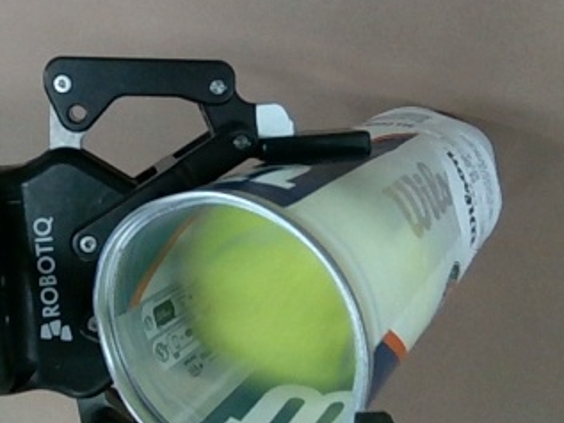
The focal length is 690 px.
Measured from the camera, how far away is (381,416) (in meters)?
0.15

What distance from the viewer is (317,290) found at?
0.18 meters

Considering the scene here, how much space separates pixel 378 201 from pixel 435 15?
17.7 centimetres

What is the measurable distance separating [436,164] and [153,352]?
117 millimetres

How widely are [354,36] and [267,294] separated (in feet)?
0.65

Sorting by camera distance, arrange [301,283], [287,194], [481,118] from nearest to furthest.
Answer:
1. [287,194]
2. [301,283]
3. [481,118]

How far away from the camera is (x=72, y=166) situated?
0.670 ft

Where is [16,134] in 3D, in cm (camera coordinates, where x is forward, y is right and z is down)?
(48.3, -19.4, -5.7)

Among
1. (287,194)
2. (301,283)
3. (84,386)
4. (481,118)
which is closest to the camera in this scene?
(287,194)

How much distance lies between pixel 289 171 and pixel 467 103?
6.93 inches

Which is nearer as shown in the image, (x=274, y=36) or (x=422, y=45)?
(x=422, y=45)

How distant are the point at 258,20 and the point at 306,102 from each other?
2.05 inches

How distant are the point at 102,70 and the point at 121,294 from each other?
6.9 cm

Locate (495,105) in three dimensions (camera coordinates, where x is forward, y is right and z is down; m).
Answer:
(0.330, 0.098, -0.049)

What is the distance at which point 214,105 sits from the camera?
212mm

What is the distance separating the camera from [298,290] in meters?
0.19

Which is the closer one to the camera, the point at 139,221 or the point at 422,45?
the point at 139,221

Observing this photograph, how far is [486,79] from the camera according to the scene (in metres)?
0.33

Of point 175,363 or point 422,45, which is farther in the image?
point 422,45

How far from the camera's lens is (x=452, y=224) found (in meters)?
0.23

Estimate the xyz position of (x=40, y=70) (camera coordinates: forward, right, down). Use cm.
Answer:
(45.6, -16.7, -9.8)

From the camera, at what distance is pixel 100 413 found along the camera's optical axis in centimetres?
22.7

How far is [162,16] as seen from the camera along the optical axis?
0.40m
